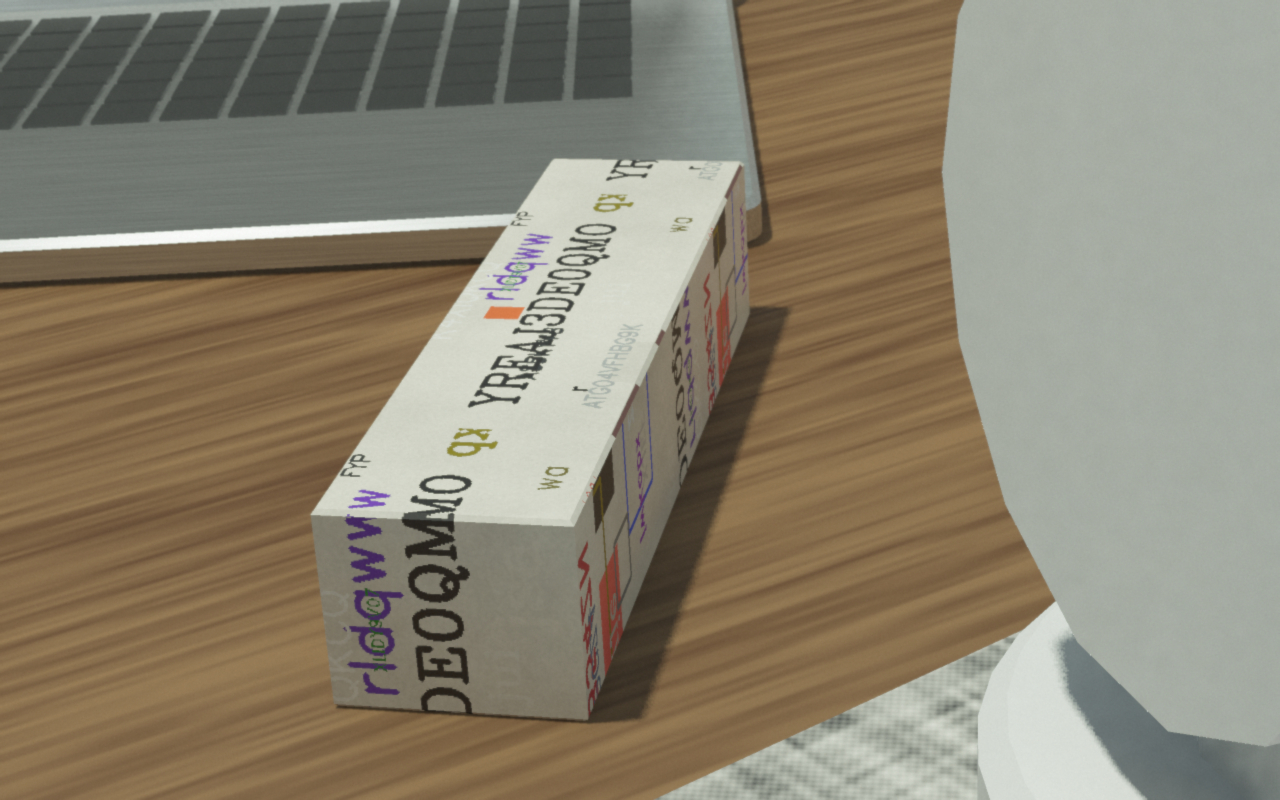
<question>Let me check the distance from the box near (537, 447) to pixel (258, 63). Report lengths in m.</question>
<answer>Roughly 0.335 meters</answer>
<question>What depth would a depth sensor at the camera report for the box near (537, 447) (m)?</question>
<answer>Roughly 0.408 meters</answer>
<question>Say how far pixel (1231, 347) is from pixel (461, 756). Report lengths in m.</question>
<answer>Roughly 0.174 meters</answer>
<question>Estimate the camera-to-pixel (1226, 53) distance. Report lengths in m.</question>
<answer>Roughly 0.247 meters</answer>
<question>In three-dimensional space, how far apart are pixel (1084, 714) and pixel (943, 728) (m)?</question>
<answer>Roughly 0.065 meters</answer>
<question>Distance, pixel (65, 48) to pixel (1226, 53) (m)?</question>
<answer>Roughly 0.548 meters</answer>
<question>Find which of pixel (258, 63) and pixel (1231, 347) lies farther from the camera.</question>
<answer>Pixel (258, 63)</answer>
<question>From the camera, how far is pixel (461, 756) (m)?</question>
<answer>Roughly 0.392 meters</answer>
